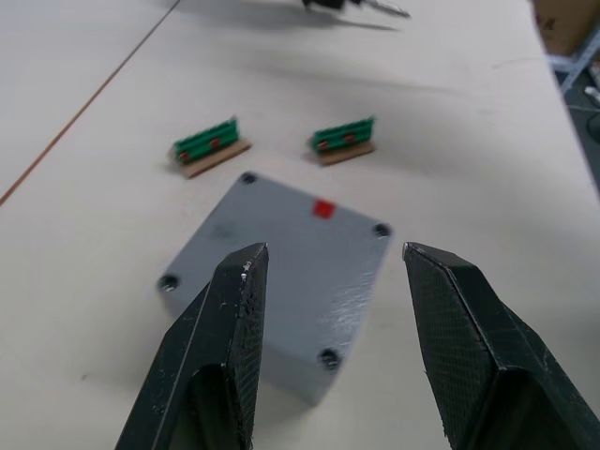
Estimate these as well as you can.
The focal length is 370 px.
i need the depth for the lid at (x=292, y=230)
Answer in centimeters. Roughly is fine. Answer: Somewhere near 16 cm.
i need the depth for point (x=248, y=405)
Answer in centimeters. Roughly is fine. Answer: Depth: 7 cm.
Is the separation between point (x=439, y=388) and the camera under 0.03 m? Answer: no
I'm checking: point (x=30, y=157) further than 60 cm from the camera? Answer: no
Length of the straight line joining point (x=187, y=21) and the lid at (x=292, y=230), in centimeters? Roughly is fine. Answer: The distance is about 32 cm.
